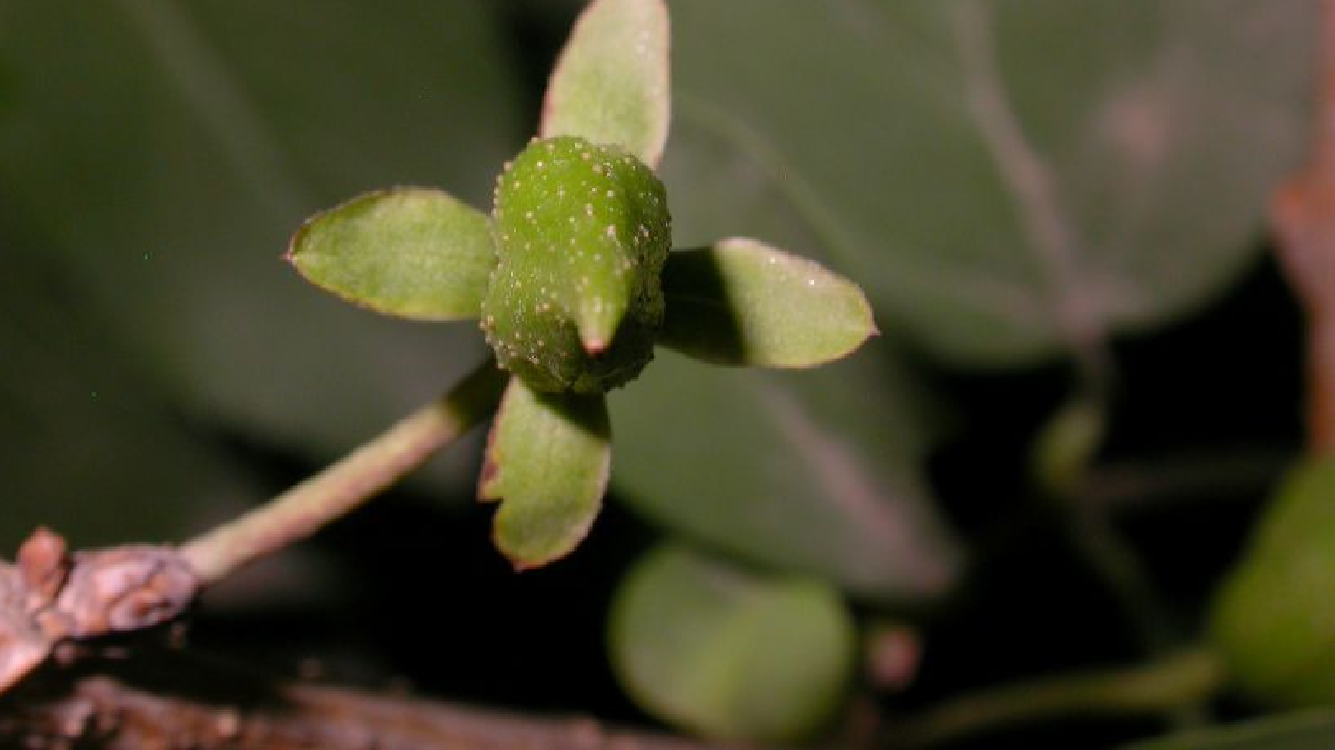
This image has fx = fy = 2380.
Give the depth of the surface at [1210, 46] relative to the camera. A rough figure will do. 0.11 m, roughly.
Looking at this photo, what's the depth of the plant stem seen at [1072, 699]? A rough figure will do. I'd say 0.11 m.
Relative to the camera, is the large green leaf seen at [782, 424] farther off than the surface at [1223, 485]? no
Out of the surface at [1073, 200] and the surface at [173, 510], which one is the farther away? Probably the surface at [173, 510].
